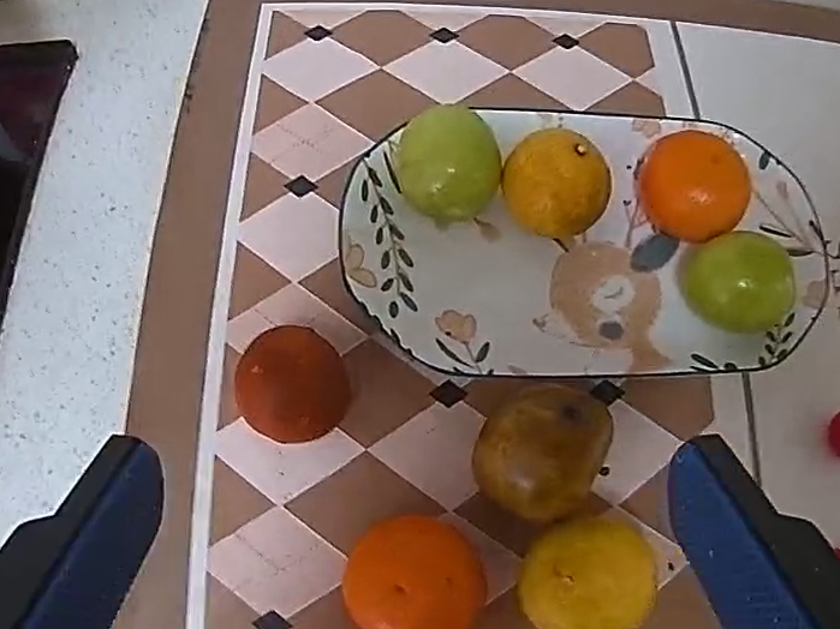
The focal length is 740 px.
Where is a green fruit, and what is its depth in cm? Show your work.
Position in the image: (442, 157)
Edges: (447, 106), (447, 220)
Apparent size = 220 - 106 = 114 px
Real size ≈ 5.9 cm
Depth = focal length * real size / apparent size = 740 * 5.9 / 114 = 38.3 cm
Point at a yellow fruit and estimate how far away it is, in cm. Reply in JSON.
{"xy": [589, 580], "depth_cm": 27.6}
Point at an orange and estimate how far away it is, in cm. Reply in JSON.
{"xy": [416, 580], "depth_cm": 28.5}
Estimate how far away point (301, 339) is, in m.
0.33
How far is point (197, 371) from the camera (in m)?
0.37
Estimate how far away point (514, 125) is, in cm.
41.7
